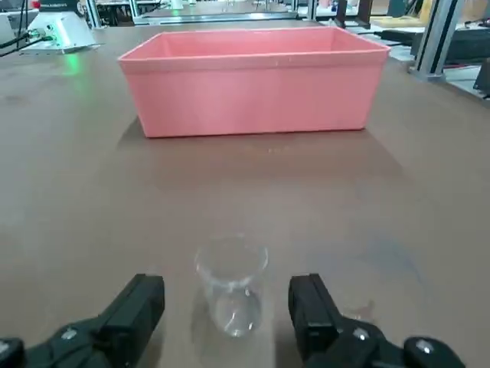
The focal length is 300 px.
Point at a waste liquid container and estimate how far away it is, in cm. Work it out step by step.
Position in the image: (253, 92)
Edge pixels: (129, 86), (380, 76)
Size in pixels = √((380 - 129)² + (86 - 76)²) = 251 px
Real size ≈ 30.2 cm
Distance from the camera = focal length × real size / size in pixels = 300 × 30.2 / 251 = 36.1 cm
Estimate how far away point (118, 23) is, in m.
4.91
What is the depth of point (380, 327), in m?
0.17
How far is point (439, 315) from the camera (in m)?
0.18
